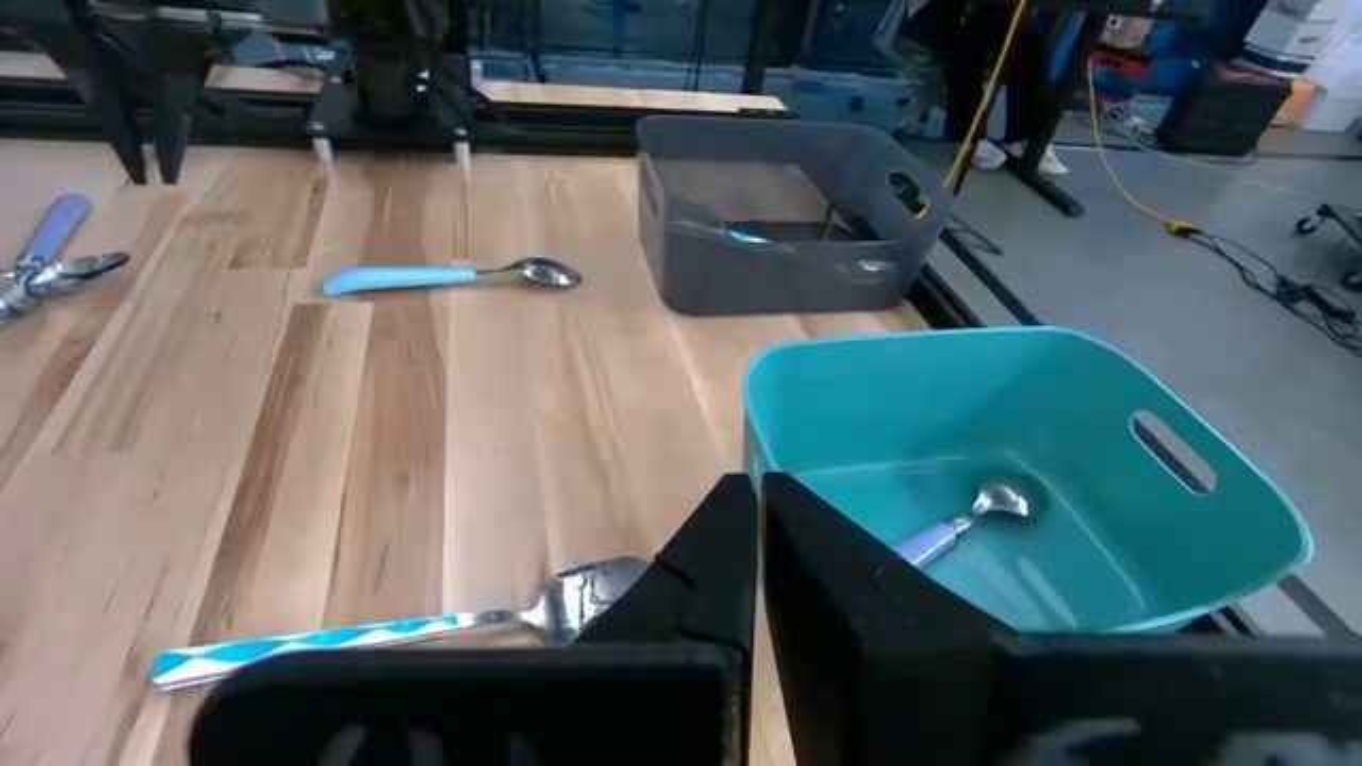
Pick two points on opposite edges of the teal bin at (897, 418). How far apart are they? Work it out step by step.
Real span ~ 20.0 cm
Opposite edges: (810, 342), (1246, 592)
Span in pixels = sqrt((1246 - 810)**2 + (592 - 342)**2) = 503 px
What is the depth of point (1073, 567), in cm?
32.9
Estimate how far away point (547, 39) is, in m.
3.308
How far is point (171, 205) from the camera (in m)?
0.465
